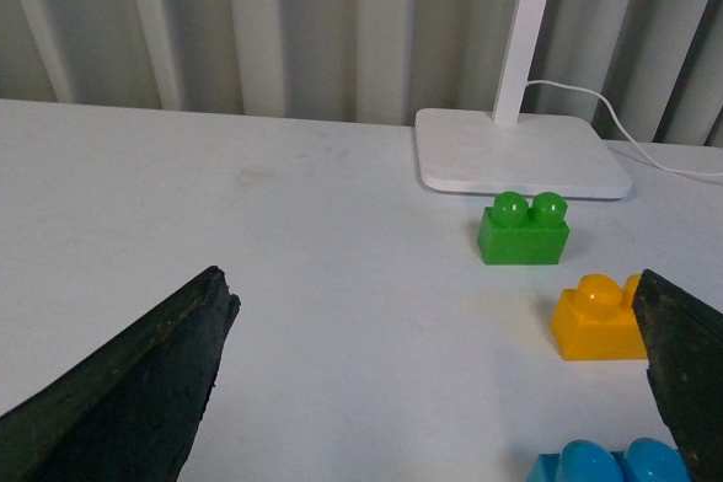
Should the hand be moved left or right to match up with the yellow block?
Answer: right
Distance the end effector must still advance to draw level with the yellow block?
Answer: approx. 0.148 m
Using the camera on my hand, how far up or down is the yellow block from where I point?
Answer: down by 0.158 m
